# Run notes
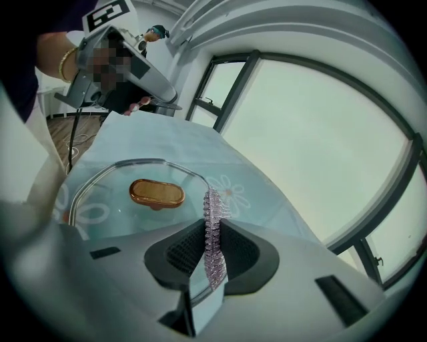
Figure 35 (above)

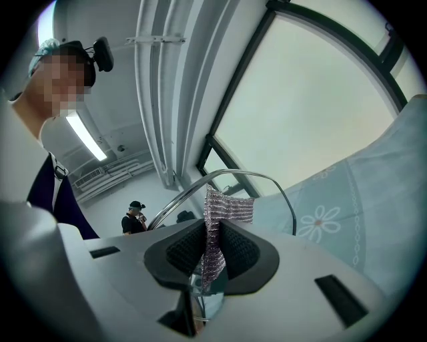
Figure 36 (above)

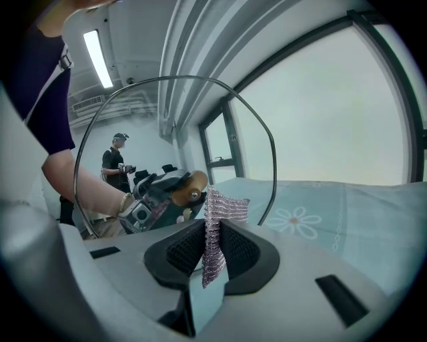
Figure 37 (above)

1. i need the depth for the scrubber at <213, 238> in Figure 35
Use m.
about 0.095 meters
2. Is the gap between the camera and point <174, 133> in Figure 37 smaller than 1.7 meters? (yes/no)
no
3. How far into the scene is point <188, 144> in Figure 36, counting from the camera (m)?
about 1.596 meters
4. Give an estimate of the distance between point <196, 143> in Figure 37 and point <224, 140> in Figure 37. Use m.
about 0.774 meters
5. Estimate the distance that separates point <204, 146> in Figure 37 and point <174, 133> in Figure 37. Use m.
about 1.150 meters
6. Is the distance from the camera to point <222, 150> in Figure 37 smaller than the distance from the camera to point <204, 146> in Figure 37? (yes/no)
yes
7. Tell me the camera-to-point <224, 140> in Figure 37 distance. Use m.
about 1.601 meters
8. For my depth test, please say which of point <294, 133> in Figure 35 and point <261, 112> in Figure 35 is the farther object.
point <261, 112> in Figure 35
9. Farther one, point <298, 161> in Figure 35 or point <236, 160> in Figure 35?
point <298, 161> in Figure 35
